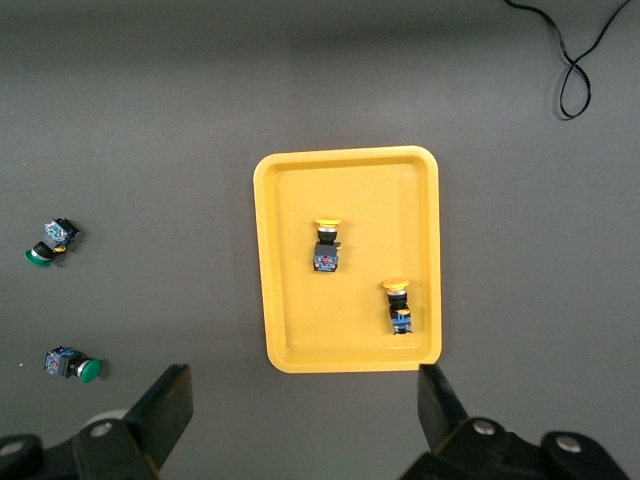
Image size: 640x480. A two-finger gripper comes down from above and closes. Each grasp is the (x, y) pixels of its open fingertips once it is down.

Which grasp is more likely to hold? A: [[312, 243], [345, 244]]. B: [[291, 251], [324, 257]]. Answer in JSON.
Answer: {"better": "A", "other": "finger_hits_object"}

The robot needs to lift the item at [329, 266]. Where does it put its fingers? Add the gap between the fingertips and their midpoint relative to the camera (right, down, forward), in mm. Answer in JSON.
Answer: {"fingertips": [[310, 242], [347, 245]], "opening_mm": 56, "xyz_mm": [10, 4, 593]}

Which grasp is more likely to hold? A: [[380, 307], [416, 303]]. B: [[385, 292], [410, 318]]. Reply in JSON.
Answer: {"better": "A", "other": "too_narrow"}

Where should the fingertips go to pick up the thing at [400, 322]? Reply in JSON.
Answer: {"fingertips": [[382, 304], [414, 302]]}

